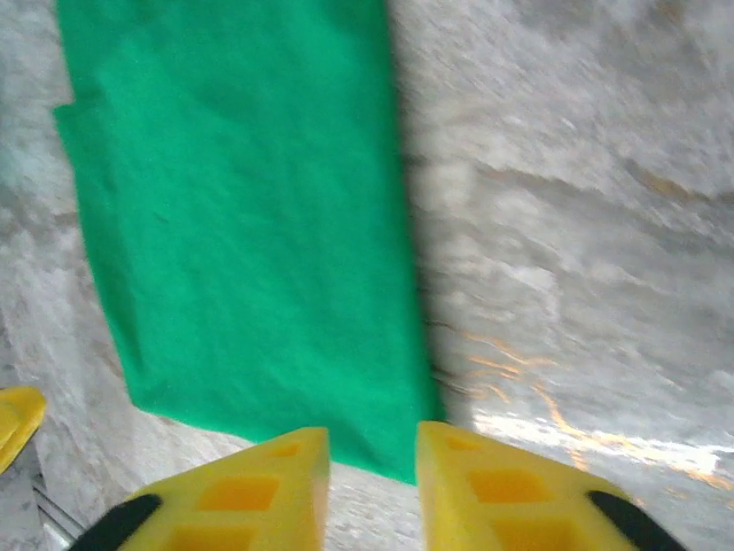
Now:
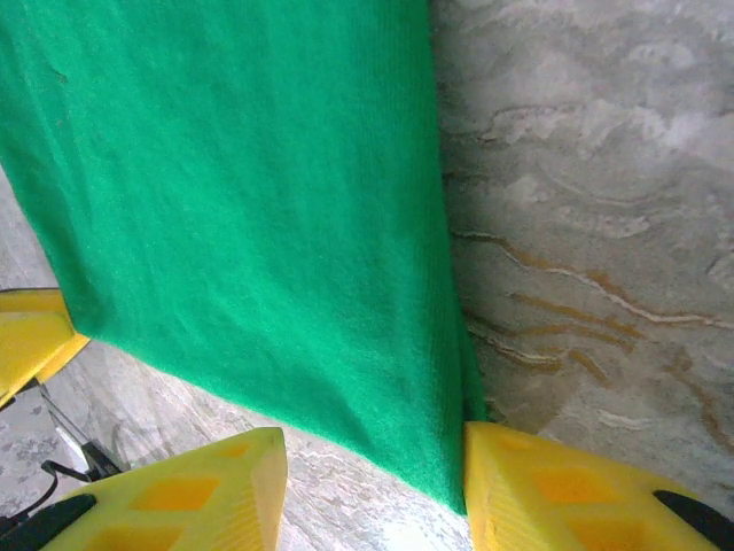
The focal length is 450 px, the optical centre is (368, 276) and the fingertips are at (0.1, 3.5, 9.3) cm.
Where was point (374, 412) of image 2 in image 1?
[380, 434]
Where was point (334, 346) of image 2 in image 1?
[352, 392]
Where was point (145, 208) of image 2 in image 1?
[218, 307]
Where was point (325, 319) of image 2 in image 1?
[347, 374]
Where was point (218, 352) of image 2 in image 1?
[265, 408]
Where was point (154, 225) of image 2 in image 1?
[225, 318]
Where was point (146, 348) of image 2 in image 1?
[199, 412]
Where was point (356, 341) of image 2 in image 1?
[368, 386]
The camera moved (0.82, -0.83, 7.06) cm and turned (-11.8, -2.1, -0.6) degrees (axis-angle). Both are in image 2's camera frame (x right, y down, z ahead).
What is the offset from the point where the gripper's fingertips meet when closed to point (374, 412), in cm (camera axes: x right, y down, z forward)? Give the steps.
Same point in image 1: (380, 434)
Lens distortion: small
Corrected for the turn = (380, 434) rotated by (11.8, 2.1, 0.6) degrees = (394, 336)
Disparity in y = 336 - 412 = -76 px
Pixels from centre = 336 - 276 = 60 px
Depth = (focal length * move down - pixels from centre * move ahead) / disparity = (450 * (-0.83) - 60 * 7.06) / (-76) = (-373.5 - 423.6) / (-76) = -797.1 / (-76) = 10.5 cm
Right of the camera = (x - centre x) * depth / focal length = (374 - 368) * 10.5 / 450 = 0.1 cm
Down from the camera = (y - centre y) * depth / focal length = (412 - 276) * 10.5 / 450 = 3.2 cm
Offset = (right, down, depth) - fingertips = (0.1, 3.2, 10.5) - (0.1, 3.5, 9.3) = (0.0, -0.3, 1.2) cm
Between the fingers? maybe
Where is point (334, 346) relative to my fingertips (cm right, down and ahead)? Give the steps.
Same point in image 1: (352, 392)
Lens distortion: small
Corrected for the turn = (352, 392) rotated by (11.8, 2.1, 0.6) degrees = (368, 297)
Disparity in y = 297 - 346 = -49 px
Pixels from centre = 297 - 276 = 21 px
Depth = (focal length * move down - pixels from centre * move ahead) / disparity = (450 * (-0.83) - 21 * 7.06) / (-49) = (-373.5 - 148.26) / (-49) = -521.76 / (-49) = 10.6 cm
Right of the camera = (x - centre x) * depth / focal length = (334 - 368) * 10.6 / 450 = -0.8 cm
Down from the camera = (y - centre y) * depth / focal length = (346 - 276) * 10.6 / 450 = 1.6 cm
Offset = (right, down, depth) - fingertips = (-0.8, 1.6, 10.6) - (0.1, 3.5, 9.3) = (-0.9, -1.9, 1.3) cm
Between the fingers? no
